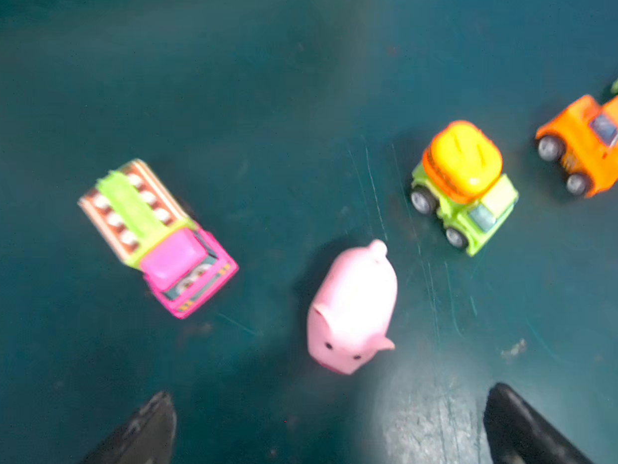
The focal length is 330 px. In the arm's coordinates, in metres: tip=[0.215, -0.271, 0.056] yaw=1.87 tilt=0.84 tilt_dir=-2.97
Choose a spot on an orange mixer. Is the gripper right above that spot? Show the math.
Orange mixer: at (464, 187)
Going straight down, the gripper lands at: (306, 390)
Gap right in the picture ≈ 0.061 m
Gap up in the picture ≈ 0.072 m
Picture right, in the arm's axes = (cos(yaw), sin(yaw)) = (cos(1.87), sin(1.87)) = (-0.295, 0.956)
Picture up, in the arm's axes = (-sin(yaw), cos(yaw)) = (-0.956, -0.295)
Move = gap right × picture right + gap up × picture up = 0.061 × (-0.295, 0.956) + 0.072 × (-0.956, -0.295) = (-0.087, 0.037) m
Goal = tip + move = (0.215, -0.271) + (-0.087, 0.037) = (0.128, -0.234) m
Length of the move = √((-0.087)² + 0.037²) = 0.095 m
Lined up (within 0.02 m)? 0.095 ≥ 0.02, so no
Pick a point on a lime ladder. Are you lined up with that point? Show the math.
Lime ladder: at (131, 203)
Going straight down, the gripper lands at: (306, 390)
Gap right in the picture ≈ -0.066 m
Gap up in the picture ≈ 0.059 m
Picture right, in the arm's axes = (cos(yaw), sin(yaw)) = (cos(1.87), sin(1.87)) = (-0.295, 0.956)
Picture up, in the arm's axes = (-sin(yaw), cos(yaw)) = (-0.956, -0.295)
Move = gap right × picture right + gap up × picture up = -0.066 × (-0.295, 0.956) + 0.059 × (-0.956, -0.295) = (-0.037, -0.081) m
Goal = tip + move = (0.215, -0.271) + (-0.037, -0.081) = (0.178, -0.352) m
Length of the move = √((-0.037)² + (-0.081)²) = 0.089 m
Lined up (within 0.02 m)? 0.089 ≥ 0.02, so no
